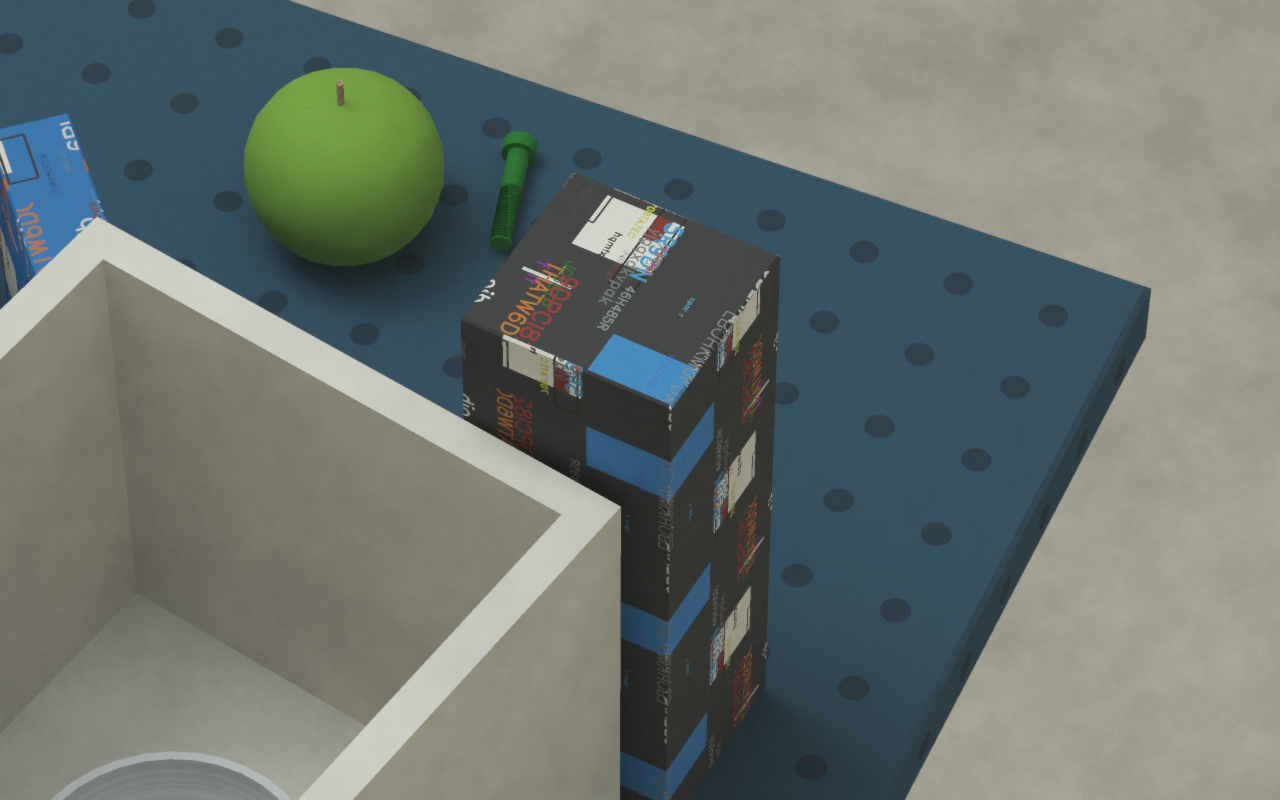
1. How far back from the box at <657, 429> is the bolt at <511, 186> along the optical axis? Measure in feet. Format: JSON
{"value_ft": 1.1}
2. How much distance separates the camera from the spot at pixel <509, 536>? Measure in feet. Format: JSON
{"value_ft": 5.7}
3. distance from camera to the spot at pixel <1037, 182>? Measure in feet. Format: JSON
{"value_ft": 10.2}
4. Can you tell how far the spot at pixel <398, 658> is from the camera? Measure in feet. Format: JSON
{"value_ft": 5.9}
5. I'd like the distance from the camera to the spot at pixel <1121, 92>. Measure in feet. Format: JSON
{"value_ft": 10.3}
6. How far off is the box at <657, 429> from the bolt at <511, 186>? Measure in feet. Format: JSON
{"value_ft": 1.1}
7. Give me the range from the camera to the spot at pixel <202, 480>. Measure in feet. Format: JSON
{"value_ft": 6.0}
